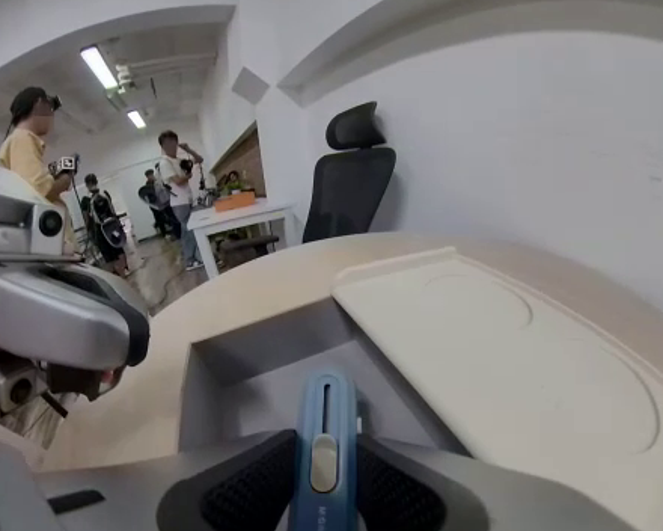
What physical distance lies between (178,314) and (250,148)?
2990 millimetres

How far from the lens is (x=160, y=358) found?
0.737ft

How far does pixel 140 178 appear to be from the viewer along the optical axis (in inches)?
179.94

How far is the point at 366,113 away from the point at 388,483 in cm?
107.0

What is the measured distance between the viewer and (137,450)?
0.364 ft

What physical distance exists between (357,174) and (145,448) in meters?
1.06

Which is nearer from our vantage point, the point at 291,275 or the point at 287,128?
the point at 291,275

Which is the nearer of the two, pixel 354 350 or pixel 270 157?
pixel 354 350

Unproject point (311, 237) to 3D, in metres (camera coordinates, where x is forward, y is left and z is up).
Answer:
(1.305, 0.115, 0.160)

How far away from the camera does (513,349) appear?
0.11 metres

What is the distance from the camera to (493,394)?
0.09 meters

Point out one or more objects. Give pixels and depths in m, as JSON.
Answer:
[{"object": "open box", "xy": [235, 379], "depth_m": 0.189}, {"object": "blue utility knife", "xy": [324, 448], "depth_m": 0.085}]

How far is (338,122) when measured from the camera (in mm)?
1048

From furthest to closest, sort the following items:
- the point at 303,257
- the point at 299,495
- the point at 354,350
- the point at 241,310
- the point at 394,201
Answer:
the point at 394,201, the point at 303,257, the point at 241,310, the point at 354,350, the point at 299,495

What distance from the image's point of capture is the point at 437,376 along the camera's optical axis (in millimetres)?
104

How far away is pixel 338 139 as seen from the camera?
3.554 feet

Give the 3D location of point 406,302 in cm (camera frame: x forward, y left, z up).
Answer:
(16.8, -5.7, -2.7)

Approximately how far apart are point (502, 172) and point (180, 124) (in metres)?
6.50
